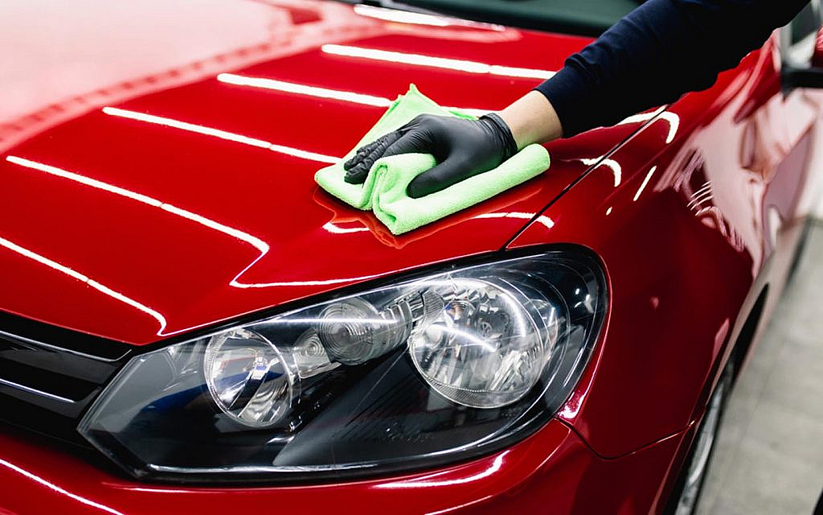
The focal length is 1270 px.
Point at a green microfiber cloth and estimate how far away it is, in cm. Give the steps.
Location: (413, 165)
Edge pixels: (314, 178), (548, 166)
Size in the image = sqrt((548 - 314)^2 + (178 - 166)^2) = 234 px
Actual size: about 24.4 cm
Depth = focal length * actual size / size in the image = 1270 * 24.4 / 234 = 132.4 cm
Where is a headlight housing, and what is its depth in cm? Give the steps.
Location: (362, 378)
Edge pixels: (91, 440), (601, 320)
Size in the image = sqrt((601 - 91)^2 + (440 - 320)^2) = 524 px
Actual size: about 49.9 cm
Depth = focal length * actual size / size in the image = 1270 * 49.9 / 524 = 120.9 cm
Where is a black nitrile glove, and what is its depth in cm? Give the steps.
Location: (445, 147)
Edge pixels: (343, 164), (513, 139)
Size in the image = sqrt((513 - 343)^2 + (164 - 139)^2) = 172 px
Actual size: about 18.7 cm
Depth = focal length * actual size / size in the image = 1270 * 18.7 / 172 = 138.1 cm
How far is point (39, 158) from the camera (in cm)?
136.7
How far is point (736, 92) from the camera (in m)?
1.641
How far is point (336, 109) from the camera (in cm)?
153.2
